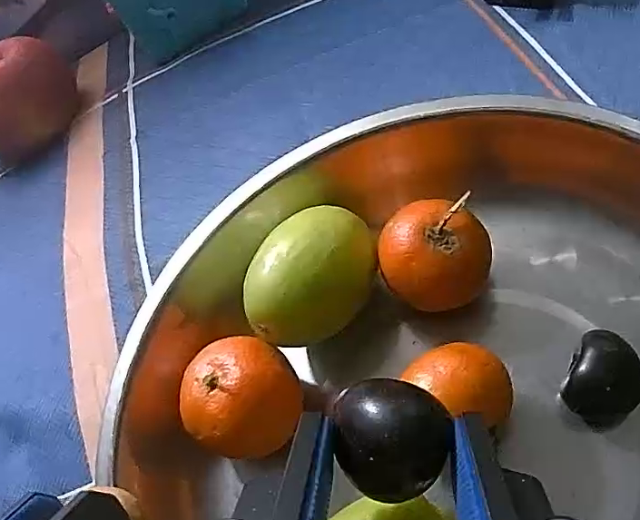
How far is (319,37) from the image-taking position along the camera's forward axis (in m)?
0.28

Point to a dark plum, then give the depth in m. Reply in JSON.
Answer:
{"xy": [389, 437], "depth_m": 0.109}

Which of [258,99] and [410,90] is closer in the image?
[410,90]

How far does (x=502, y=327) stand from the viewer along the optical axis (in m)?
0.17

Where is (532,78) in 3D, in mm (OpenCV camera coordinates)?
(92, -82, 224)

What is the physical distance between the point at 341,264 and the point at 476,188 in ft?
0.20

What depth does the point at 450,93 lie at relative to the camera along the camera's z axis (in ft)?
0.77

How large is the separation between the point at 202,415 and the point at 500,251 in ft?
0.37

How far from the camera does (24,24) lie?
341mm

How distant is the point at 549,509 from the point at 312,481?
4.3 centimetres

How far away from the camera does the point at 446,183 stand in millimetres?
196

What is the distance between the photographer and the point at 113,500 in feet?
0.41

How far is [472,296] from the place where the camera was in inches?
6.71

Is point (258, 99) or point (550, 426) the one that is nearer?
point (550, 426)

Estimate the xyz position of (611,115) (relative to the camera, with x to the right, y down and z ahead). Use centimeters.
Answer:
(9.6, -5.0, 16.3)

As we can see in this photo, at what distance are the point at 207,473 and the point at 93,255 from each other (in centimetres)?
12.4

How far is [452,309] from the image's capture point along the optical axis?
0.17 m

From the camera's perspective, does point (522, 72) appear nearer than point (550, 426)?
No
